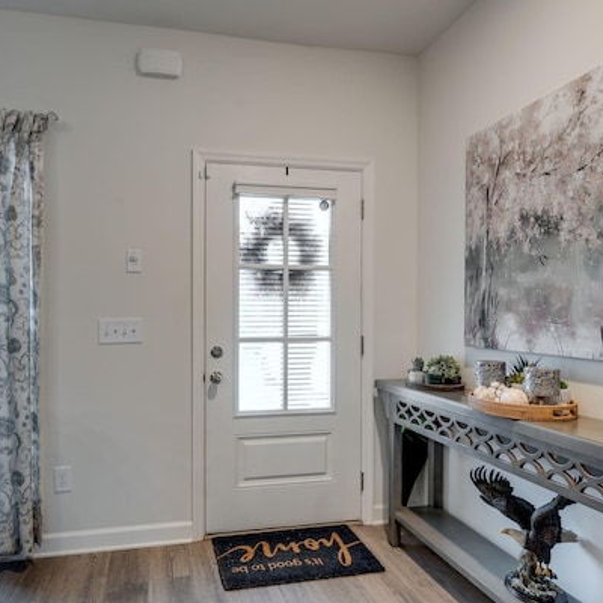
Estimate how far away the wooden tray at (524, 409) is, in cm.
172.5
